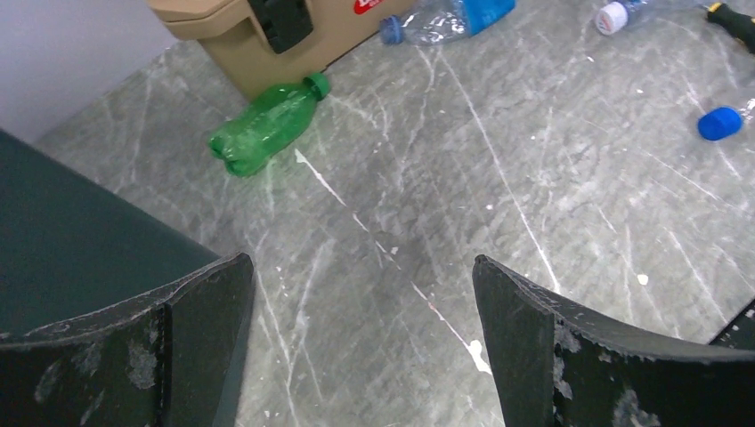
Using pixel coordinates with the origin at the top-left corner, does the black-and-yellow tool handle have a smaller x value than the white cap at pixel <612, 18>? no
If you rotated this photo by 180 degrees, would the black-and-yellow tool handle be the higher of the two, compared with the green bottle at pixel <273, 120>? no
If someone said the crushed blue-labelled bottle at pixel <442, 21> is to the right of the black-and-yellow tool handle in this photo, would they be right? no
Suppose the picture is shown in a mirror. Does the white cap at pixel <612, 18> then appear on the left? yes
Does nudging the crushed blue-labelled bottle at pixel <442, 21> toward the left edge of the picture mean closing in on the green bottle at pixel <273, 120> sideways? yes
